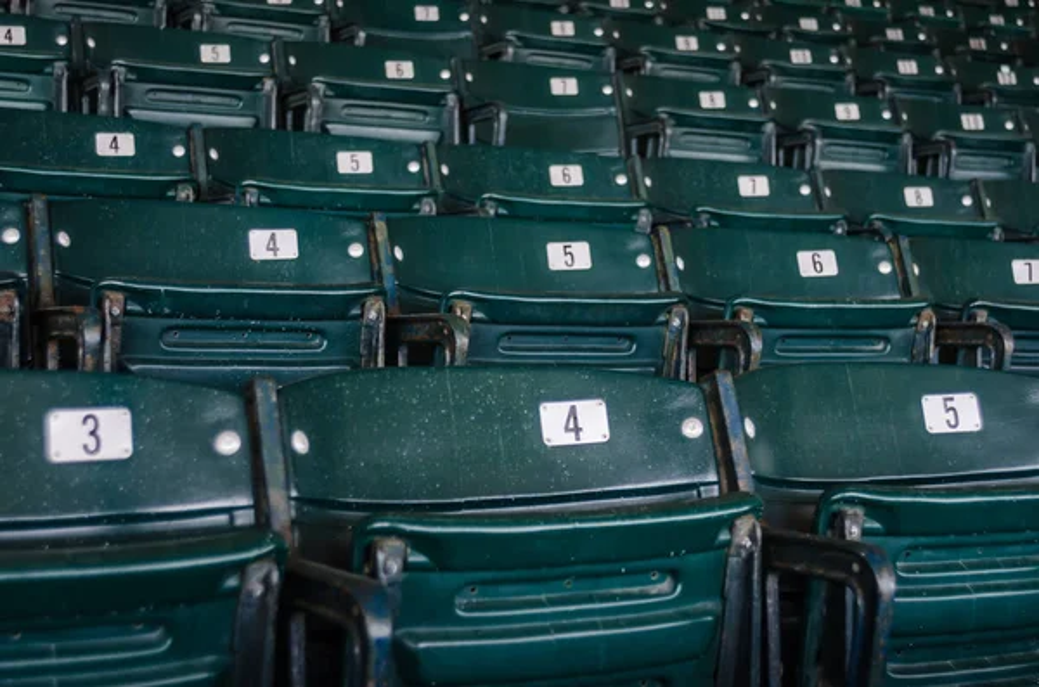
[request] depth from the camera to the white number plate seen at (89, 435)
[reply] about 1.618 m
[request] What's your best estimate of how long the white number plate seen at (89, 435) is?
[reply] about 0.078 m
